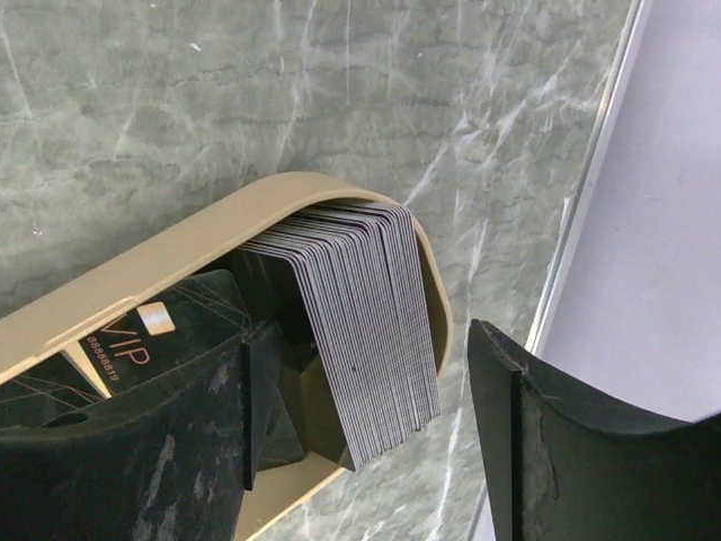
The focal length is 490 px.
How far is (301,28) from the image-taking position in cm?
16.4

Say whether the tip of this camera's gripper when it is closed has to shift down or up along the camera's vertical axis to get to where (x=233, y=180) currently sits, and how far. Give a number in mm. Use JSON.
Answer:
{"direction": "up", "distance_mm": 49}

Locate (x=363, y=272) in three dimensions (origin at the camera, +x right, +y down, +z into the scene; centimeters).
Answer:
(0.1, 0.0, 15.0)

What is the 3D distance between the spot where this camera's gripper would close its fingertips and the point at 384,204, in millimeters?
41

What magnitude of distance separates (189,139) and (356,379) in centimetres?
9.4

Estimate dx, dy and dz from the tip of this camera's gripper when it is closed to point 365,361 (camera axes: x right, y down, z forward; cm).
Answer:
(-0.2, 1.1, 0.9)

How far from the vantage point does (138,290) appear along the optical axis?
0.13 m

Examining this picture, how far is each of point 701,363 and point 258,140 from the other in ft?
0.83

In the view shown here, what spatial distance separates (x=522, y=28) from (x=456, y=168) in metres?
0.07

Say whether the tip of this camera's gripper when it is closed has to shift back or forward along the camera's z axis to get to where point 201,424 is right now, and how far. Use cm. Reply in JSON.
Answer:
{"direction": "back", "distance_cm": 5.9}

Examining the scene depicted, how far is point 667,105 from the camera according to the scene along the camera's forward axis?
26.6 centimetres

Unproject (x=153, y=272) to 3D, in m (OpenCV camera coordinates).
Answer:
(-0.057, 0.000, 0.139)

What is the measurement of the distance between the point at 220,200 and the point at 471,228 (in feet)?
0.39

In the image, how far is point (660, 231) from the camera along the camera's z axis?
10.72 inches

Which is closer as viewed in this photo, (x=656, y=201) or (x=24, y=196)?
(x=24, y=196)

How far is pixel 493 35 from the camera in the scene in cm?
20.0

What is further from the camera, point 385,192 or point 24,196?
point 385,192

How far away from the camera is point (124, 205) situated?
158mm

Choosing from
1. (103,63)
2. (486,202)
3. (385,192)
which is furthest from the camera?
(486,202)

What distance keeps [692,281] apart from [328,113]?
21.9cm

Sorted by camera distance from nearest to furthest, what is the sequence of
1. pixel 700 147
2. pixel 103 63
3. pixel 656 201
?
pixel 103 63, pixel 700 147, pixel 656 201

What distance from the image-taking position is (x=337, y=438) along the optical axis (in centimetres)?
16.7

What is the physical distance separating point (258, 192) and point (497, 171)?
11.9 centimetres

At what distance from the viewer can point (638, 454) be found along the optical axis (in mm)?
45

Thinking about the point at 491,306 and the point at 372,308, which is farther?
the point at 491,306

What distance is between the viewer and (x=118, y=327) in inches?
6.06

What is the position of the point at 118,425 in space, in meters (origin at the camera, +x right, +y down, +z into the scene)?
(-0.034, 0.022, 0.072)
